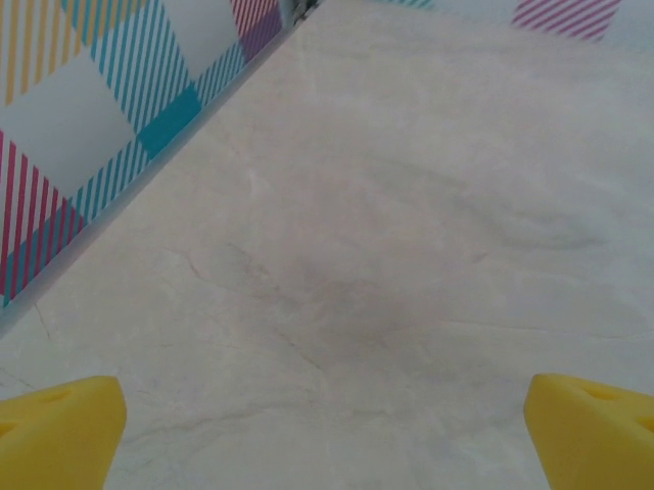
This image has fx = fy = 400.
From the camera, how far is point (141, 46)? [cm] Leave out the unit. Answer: 34.4
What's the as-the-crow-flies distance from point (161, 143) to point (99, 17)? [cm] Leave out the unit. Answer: 12.5
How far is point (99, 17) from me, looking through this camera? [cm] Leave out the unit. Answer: 30.3
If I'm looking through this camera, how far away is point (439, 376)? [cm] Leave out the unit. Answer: 22.6
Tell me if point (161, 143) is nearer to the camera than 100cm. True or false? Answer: true
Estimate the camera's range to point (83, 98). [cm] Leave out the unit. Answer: 31.4
